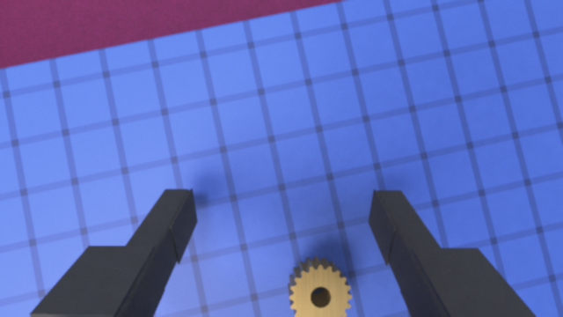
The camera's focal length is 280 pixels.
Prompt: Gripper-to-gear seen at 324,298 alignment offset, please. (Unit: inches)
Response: 0.9 in to the right, then 1.8 in down

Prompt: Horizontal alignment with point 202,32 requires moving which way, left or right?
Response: left

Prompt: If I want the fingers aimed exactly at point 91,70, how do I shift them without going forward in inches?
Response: 4.2 in to the left, then 2.3 in up

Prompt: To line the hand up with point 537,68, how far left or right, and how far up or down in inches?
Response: 5.8 in to the right, then 2.3 in up

